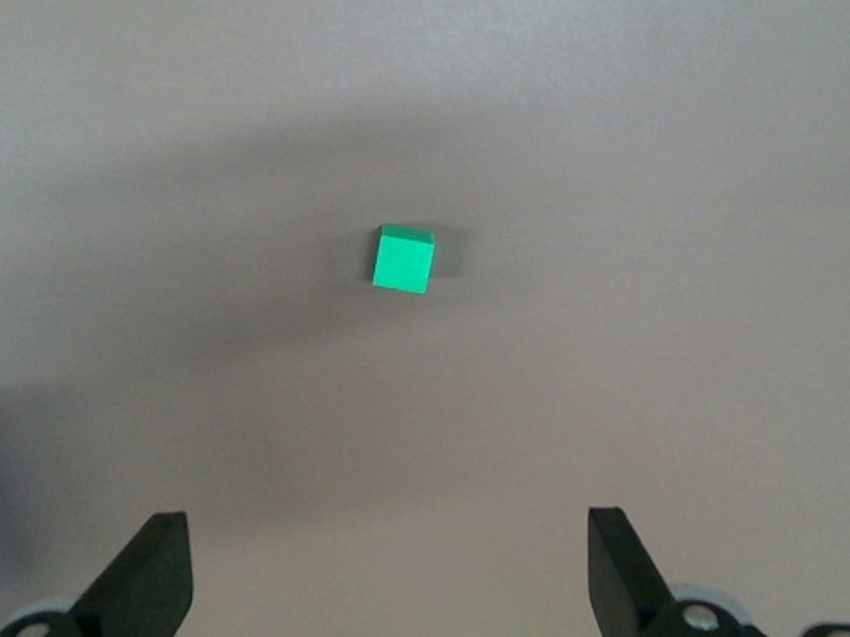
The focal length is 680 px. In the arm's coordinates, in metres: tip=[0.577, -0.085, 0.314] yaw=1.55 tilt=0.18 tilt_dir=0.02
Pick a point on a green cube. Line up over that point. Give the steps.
Green cube: at (405, 252)
Going straight down, the gripper lands at: (410, 229)
Gap right in the image ≈ -0.003 m
Gap up in the image ≈ -0.012 m
Image right, in the arm's axes = (cos(yaw), sin(yaw)) = (cos(1.55), sin(1.55)) = (0.021, 1.000)
Image up, in the arm's axes = (-sin(yaw), cos(yaw)) = (-1.000, 0.021)
Move = gap right × image right + gap up × image up = -0.003 × (0.021, 1.000) + (-0.012) × (-1.000, 0.021) = (0.012, -0.003) m
Target = tip + move = (0.577, -0.085) + (0.012, -0.003) = (0.589, -0.088) m
Length of the move = √(0.012² + (-0.003)²) = 0.012 m
Lined up before moving (within 0.02 m)? 0.012 < 0.02, so yes
